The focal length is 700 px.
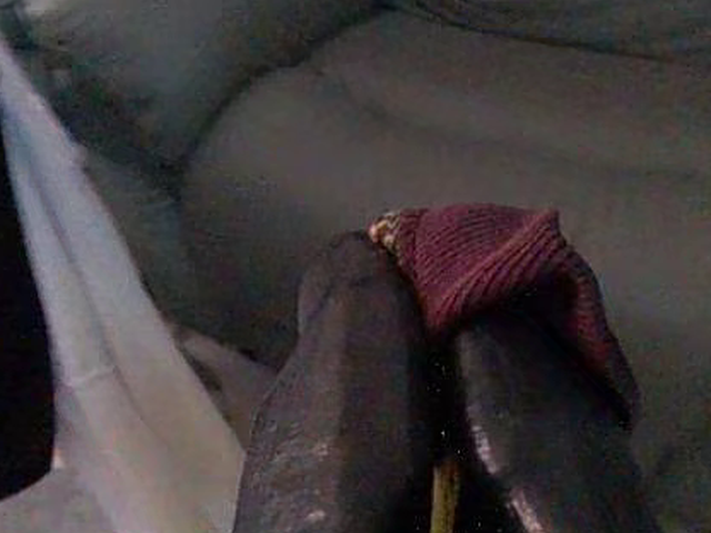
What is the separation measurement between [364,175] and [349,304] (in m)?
0.587

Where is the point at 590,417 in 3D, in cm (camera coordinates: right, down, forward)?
(2.1, 1.4, 6.3)

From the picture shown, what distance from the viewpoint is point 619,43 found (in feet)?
2.765

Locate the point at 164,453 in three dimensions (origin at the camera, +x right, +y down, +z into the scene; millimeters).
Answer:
(-146, 143, 543)

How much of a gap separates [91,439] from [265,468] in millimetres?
500

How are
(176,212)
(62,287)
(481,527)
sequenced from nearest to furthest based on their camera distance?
(481,527) → (62,287) → (176,212)

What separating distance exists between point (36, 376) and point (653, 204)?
19.94 inches

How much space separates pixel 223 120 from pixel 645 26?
0.530 metres

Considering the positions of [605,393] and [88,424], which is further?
[88,424]

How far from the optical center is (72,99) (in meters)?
0.674

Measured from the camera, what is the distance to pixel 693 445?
23.36 inches

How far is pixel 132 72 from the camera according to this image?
64.1 cm

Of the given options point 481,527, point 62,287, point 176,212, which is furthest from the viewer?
point 176,212

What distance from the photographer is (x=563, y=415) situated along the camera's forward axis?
0.204ft

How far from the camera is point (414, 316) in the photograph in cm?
7.1

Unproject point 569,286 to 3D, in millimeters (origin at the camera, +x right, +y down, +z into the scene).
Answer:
(21, 2, 68)

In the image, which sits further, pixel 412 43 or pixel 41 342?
pixel 412 43

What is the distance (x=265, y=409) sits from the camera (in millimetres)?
69

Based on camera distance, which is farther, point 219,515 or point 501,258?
point 219,515

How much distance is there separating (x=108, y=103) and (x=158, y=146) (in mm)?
60

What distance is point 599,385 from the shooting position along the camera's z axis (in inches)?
2.67

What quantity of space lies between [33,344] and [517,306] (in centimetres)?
44.2

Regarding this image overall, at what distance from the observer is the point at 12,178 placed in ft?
1.282
